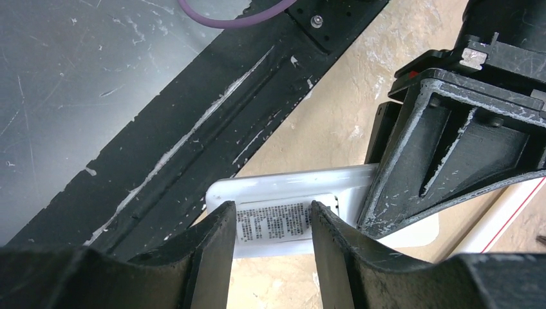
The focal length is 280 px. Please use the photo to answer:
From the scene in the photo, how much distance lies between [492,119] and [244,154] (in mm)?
210

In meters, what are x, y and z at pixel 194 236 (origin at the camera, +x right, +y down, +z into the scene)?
(-0.027, 0.025, 0.091)

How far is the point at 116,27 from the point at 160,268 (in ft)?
0.96

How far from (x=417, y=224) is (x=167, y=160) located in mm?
223

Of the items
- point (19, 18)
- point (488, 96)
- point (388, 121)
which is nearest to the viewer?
point (488, 96)

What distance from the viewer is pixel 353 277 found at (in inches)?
2.55

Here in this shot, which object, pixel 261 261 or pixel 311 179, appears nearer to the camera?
pixel 311 179

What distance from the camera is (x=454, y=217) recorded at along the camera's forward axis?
339mm

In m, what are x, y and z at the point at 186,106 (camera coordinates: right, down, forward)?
(-0.091, -0.051, 0.277)

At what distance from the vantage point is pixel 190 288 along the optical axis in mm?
63

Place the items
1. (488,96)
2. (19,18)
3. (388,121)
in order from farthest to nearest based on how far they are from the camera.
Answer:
1. (19,18)
2. (388,121)
3. (488,96)

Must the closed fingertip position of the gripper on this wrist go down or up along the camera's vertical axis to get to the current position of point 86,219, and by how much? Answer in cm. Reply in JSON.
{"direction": "down", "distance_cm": 3.0}

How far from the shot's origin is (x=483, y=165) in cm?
13.8

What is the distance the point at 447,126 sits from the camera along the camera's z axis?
0.14m

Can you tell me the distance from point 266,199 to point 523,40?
0.480 feet

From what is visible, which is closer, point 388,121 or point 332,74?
point 388,121

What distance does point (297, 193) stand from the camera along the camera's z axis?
0.15 metres

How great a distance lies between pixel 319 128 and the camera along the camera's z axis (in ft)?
1.00

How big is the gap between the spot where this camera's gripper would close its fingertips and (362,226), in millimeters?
48

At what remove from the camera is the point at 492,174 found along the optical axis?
139 mm

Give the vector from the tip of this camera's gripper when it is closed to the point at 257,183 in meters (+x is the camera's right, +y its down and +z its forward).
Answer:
(-0.009, -0.013, 0.006)

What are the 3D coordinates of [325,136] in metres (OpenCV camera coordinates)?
(0.052, -0.024, 0.307)

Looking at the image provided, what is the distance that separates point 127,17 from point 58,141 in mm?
134

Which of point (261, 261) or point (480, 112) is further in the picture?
point (261, 261)

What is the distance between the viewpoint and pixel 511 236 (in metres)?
0.36

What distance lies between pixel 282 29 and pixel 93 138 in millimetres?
218

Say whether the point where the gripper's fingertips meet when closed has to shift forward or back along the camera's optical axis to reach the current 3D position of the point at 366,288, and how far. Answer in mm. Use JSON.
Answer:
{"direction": "back", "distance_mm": 93}
